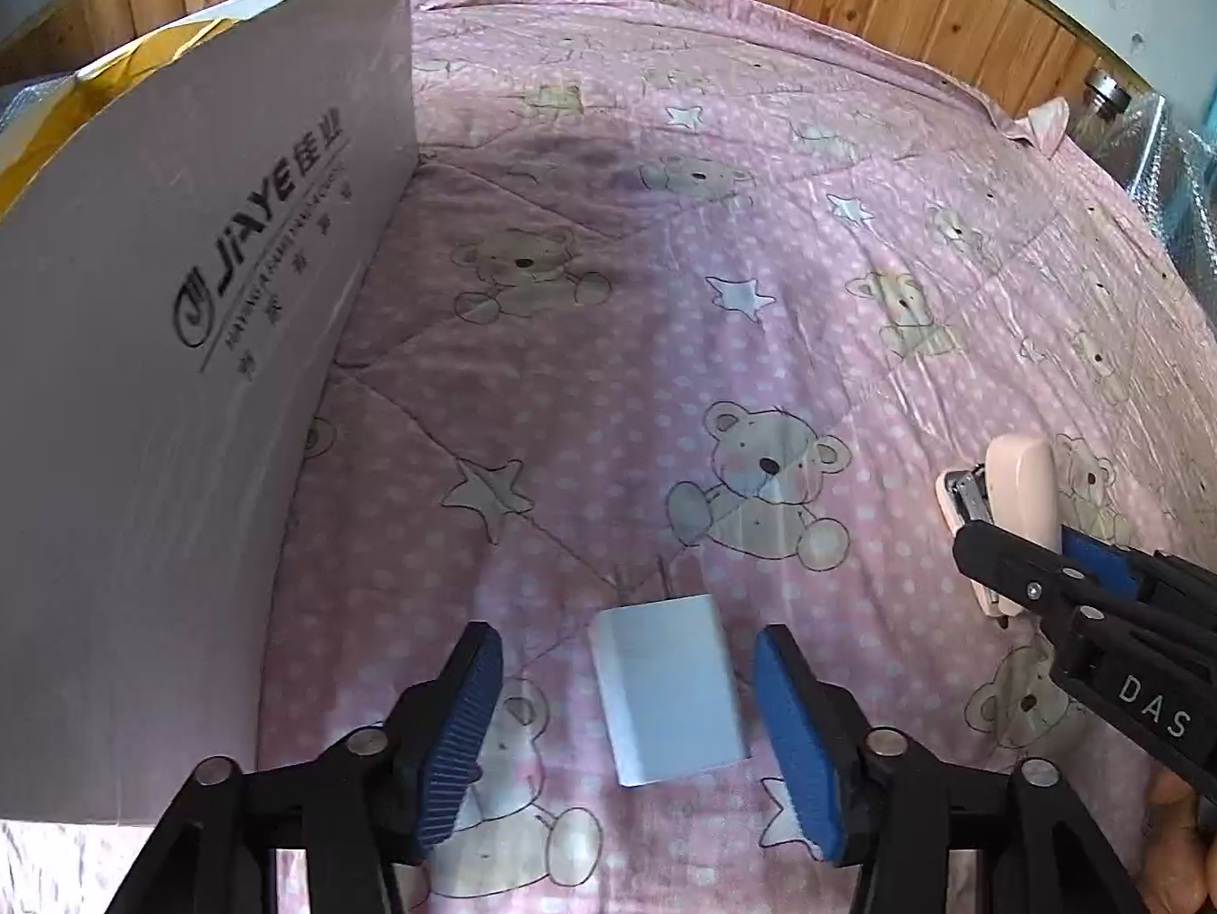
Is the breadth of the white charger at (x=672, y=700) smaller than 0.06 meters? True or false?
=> true
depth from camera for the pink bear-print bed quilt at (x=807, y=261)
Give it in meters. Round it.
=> ~0.23 meters
